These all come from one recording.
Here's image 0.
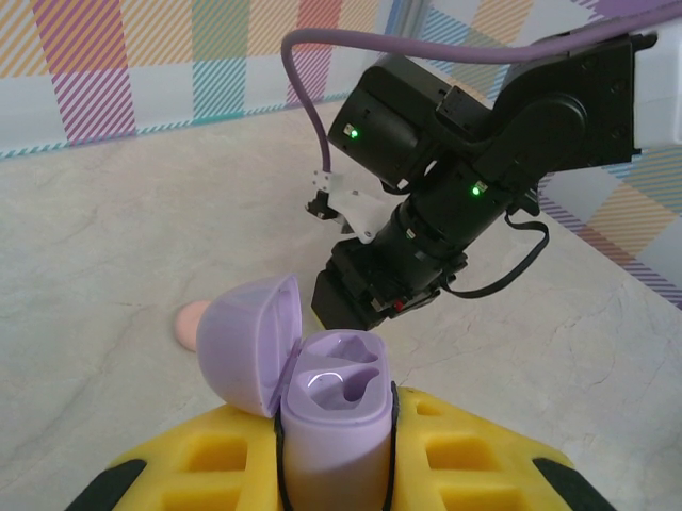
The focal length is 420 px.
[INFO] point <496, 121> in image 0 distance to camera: 22.5 centimeters
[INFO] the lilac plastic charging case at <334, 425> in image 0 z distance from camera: 6.5 centimeters
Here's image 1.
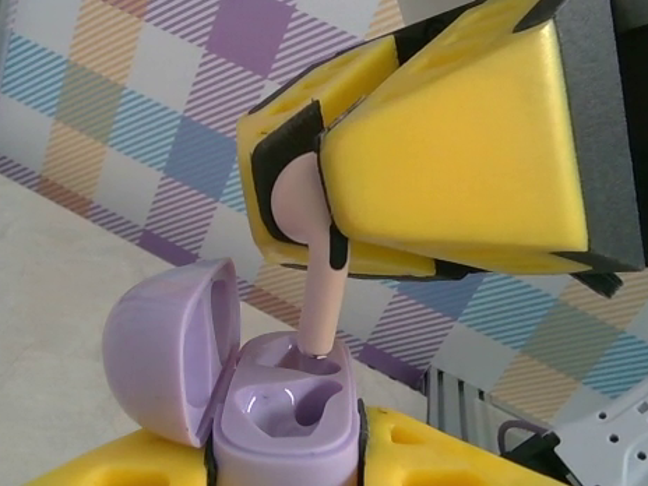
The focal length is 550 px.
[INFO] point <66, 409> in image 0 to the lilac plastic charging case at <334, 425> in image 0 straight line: 32.9 centimeters
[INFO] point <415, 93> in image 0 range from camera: 24.7 centimeters
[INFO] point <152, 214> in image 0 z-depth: 46.9 centimeters
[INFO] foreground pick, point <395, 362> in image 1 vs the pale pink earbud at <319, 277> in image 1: the pale pink earbud at <319, 277> in image 1
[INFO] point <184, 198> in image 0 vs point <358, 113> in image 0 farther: point <184, 198> in image 0
